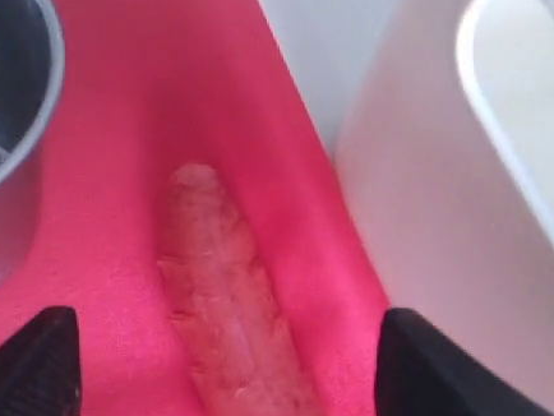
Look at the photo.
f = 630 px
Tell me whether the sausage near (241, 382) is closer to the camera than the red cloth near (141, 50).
yes
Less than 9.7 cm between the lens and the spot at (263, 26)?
no
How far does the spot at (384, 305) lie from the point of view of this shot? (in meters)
It's roughly 0.186 m from the lens.
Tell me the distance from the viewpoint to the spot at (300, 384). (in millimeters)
The depth is 168 mm.
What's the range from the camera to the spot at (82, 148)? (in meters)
Approximately 0.192 m.
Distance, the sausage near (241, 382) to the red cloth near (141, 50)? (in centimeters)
Just about 11.5 cm.
